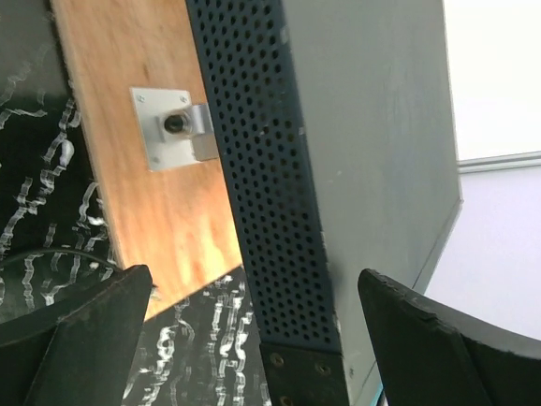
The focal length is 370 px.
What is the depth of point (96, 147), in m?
0.389
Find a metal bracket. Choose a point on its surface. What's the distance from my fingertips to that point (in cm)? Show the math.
Where the fingertips would meet: at (254, 275), depth ≈ 14.9 cm
Metal bracket: at (177, 128), depth ≈ 43.7 cm
Ahead = object depth − fingertip depth = 43.7 − 14.9 = 28.8 cm
Right of the fingertips ≈ -9.6 cm
Down from the fingertips ≈ -13.8 cm
Straight-line distance = √(ahead² + right² + down²) = √(28.8² + (-9.6)² + (-13.8)²) = 33.3 cm
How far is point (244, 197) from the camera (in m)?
0.156
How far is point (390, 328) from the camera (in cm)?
11.6
